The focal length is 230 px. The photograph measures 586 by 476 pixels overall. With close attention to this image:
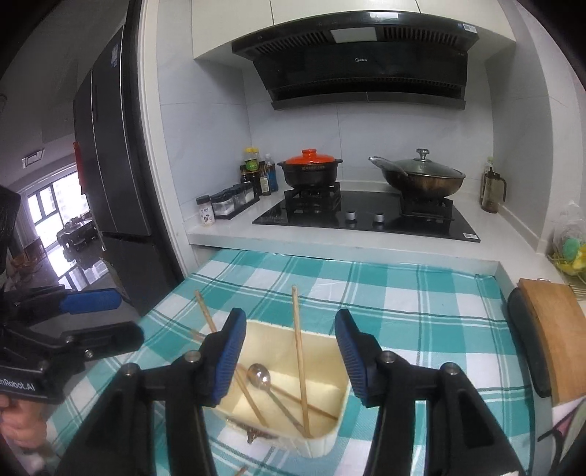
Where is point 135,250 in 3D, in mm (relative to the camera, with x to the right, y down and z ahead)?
(-761, -15, 927)

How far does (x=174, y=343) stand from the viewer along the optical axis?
39.3 centimetres

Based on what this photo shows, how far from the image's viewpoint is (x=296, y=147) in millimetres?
1023

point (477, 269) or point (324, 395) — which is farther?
point (477, 269)

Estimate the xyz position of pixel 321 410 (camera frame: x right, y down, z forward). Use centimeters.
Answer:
(4.5, 21.8, 25.6)

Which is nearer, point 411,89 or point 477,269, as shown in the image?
point 477,269

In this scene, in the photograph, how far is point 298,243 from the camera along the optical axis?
0.608m

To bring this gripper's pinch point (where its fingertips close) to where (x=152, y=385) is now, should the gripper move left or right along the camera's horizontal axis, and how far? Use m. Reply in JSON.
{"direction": "left", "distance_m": 0.054}

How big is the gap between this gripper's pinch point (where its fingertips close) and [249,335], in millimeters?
178

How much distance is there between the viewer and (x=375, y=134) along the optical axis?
2.794 ft

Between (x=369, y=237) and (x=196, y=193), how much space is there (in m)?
0.640

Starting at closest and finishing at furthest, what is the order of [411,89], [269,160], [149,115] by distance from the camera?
1. [149,115]
2. [411,89]
3. [269,160]

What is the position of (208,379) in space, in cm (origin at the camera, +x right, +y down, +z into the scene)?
(-3.0, 4.6, 6.9)

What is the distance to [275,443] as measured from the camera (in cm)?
18.4

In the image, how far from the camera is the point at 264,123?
3.315 feet

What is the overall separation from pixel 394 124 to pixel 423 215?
467mm

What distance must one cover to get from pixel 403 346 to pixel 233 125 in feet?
3.546

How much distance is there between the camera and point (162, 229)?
28.47 inches

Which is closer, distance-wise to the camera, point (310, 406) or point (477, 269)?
point (310, 406)

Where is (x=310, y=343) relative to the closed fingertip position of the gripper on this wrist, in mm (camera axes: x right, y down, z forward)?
(24, 71, 123)

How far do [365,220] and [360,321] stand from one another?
36.8cm

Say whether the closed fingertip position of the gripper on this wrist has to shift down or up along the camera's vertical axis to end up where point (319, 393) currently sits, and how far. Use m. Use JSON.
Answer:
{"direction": "down", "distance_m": 0.168}

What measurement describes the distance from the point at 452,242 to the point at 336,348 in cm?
48.5

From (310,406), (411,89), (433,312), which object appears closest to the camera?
(310,406)

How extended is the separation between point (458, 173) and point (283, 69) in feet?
2.500

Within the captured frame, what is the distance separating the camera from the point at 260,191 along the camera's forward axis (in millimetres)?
1059

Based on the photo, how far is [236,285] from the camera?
0.550 meters
